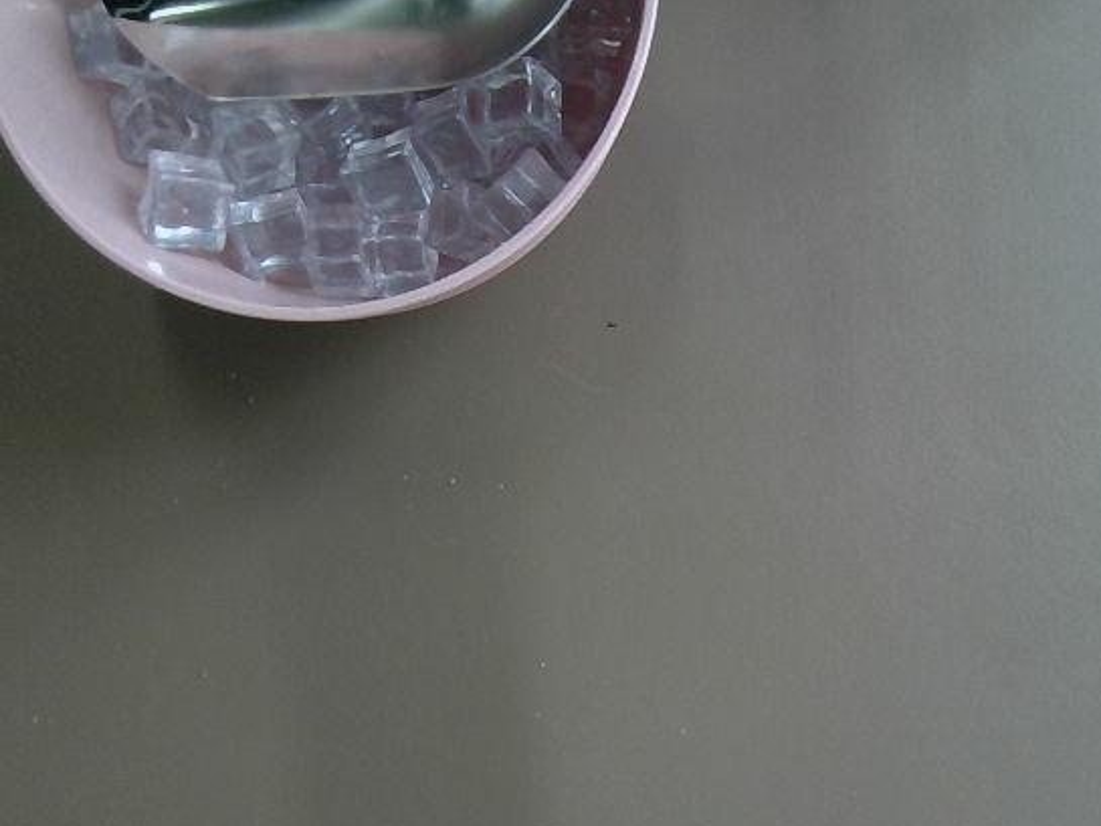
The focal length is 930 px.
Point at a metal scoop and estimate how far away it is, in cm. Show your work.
Location: (223, 45)
Endpoints: (138, 47), (530, 47)
Span in pixels = 530 - 138 = 392 px
Actual span: about 11.9 cm
Depth = focal length * actual span / span in pixels = 930 * 11.9 / 392 = 28.2 cm
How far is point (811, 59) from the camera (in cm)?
35.5
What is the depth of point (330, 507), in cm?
36.1
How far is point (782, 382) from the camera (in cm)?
35.7
